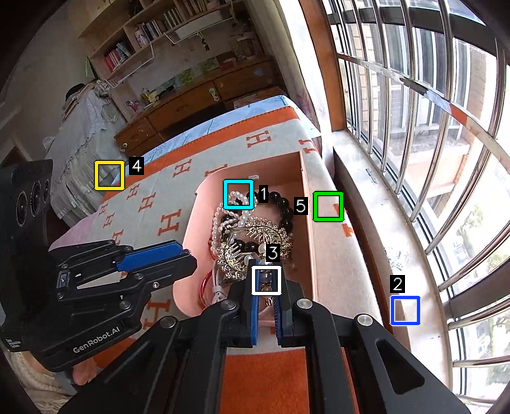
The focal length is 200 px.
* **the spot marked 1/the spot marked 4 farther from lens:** spot marked 4
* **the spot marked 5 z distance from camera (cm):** 21.6
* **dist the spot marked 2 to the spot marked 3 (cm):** 49.5
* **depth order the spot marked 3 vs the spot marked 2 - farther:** spot marked 2
